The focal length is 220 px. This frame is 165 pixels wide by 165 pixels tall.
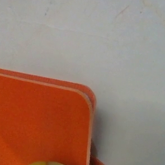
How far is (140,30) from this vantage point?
8.5 cm

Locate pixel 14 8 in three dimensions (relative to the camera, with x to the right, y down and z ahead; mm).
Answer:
(-35, -38, 110)

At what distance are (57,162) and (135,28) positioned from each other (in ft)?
0.20

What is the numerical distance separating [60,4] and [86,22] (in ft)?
0.05

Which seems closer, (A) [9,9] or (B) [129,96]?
(B) [129,96]

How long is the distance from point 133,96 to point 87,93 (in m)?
0.02

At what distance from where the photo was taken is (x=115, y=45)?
0.09 meters

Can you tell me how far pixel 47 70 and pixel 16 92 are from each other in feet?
0.06

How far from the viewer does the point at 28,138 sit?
95 millimetres

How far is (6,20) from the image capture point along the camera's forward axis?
0.11 meters

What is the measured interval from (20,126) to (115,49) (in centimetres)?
5.3

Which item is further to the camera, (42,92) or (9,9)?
(9,9)

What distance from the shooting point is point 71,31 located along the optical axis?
0.319 feet

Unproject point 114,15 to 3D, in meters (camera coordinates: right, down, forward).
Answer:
(0.012, -0.025, 0.089)

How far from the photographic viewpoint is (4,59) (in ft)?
0.38

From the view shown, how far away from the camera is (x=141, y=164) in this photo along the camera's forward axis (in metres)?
0.09

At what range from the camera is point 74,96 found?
8.4cm

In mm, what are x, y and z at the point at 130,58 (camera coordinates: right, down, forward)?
(18, -9, 87)

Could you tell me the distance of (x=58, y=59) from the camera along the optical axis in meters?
0.10
